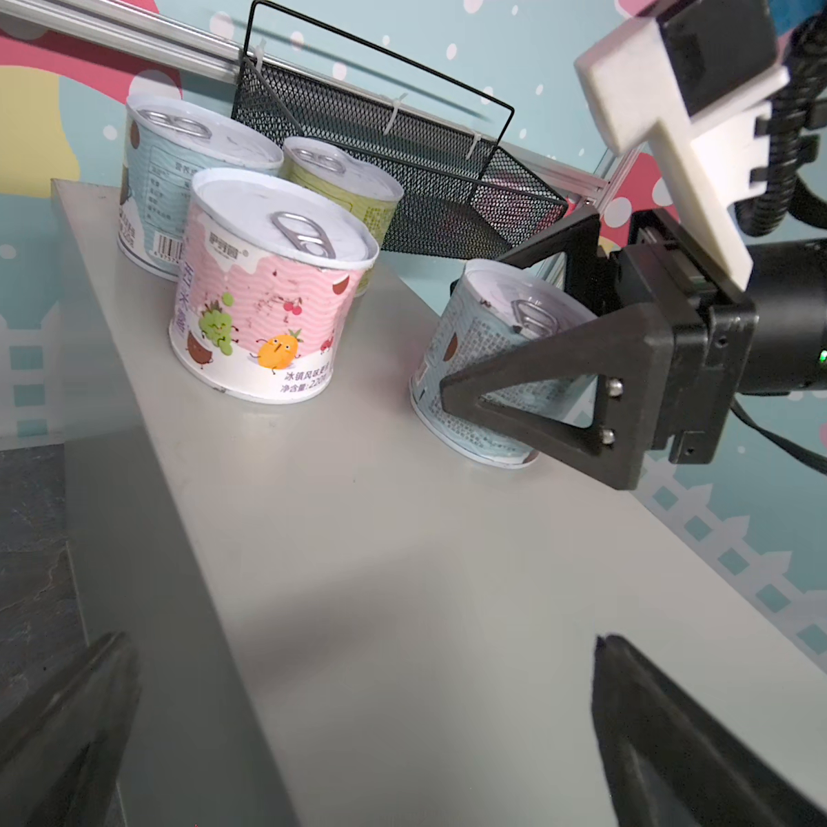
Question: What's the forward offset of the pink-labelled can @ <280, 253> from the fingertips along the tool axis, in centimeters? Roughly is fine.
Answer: ~10 centimeters

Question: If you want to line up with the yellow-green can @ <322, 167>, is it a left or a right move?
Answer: left

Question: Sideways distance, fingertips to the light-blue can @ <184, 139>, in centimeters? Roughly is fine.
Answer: left 8 centimeters

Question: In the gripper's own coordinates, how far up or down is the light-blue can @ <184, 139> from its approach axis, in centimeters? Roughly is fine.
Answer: up 9 centimeters

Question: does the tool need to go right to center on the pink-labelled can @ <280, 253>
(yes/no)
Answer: no

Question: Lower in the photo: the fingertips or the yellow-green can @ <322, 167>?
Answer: the fingertips

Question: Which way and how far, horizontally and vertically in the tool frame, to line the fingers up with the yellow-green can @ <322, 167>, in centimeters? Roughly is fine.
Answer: left 2 centimeters / up 8 centimeters

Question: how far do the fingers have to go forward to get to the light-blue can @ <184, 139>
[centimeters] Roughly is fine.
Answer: ~17 centimeters

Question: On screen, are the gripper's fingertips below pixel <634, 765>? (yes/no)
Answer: no

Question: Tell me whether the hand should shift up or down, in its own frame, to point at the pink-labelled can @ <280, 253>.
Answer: up

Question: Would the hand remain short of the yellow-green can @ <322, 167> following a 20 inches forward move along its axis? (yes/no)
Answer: no

